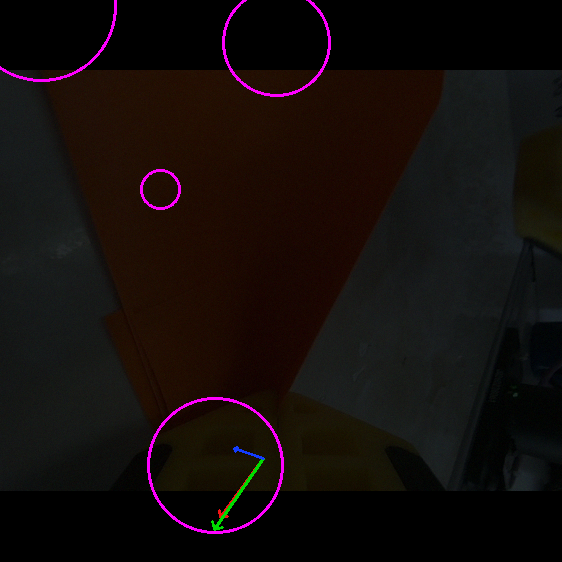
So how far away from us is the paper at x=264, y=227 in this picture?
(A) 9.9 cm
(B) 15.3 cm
(A) 9.9 cm

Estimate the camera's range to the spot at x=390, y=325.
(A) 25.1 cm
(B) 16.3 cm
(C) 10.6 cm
(B) 16.3 cm

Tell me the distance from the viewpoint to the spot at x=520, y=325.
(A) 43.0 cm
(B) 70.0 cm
(A) 43.0 cm

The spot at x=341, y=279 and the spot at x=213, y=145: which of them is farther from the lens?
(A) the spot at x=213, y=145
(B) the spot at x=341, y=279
(B) the spot at x=341, y=279

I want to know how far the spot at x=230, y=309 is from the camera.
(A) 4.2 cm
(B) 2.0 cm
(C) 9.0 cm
(C) 9.0 cm

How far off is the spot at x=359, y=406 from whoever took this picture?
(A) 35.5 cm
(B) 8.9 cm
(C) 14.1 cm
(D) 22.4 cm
(C) 14.1 cm

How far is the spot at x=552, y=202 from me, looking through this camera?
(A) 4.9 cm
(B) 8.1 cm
(B) 8.1 cm

